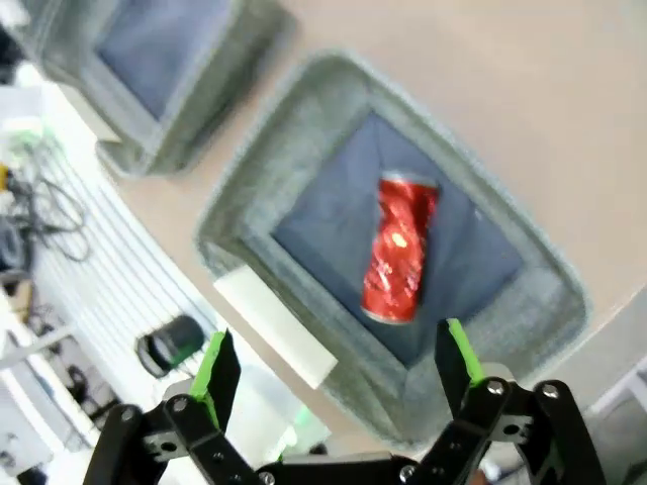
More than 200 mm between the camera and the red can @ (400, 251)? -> yes
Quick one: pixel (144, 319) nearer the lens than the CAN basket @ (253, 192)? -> no
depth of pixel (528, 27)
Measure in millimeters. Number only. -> 273
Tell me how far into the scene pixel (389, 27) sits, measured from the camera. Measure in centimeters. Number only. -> 30.9
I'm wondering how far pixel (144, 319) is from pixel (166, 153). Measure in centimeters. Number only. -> 45.2
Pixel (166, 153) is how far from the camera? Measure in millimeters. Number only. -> 327
